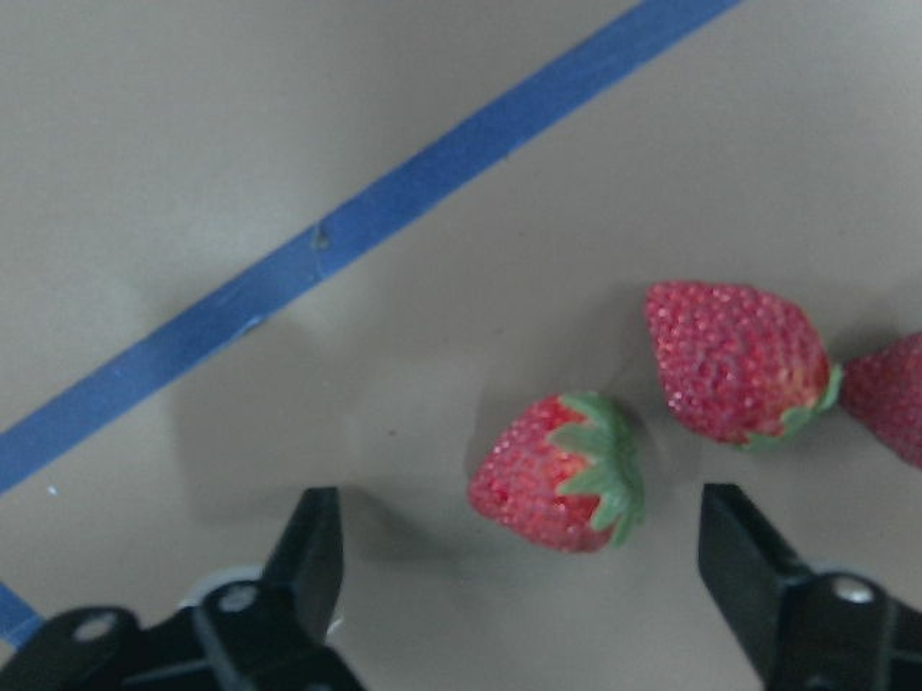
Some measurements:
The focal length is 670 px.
Prompt: How far are the pincers' tips from the strawberry at pixel (558,481) in cm? Leave out the unit.
Response: 3.7

